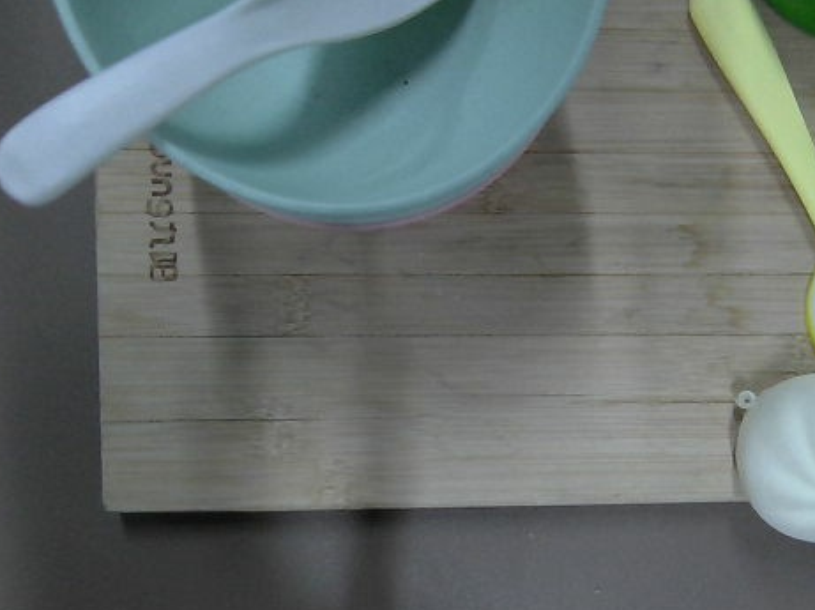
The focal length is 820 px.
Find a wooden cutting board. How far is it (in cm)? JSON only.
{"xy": [545, 343], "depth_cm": 30.3}
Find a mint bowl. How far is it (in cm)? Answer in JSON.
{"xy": [380, 128], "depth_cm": 24.4}
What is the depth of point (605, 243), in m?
0.303
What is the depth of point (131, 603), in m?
0.312
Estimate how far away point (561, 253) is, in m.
0.302
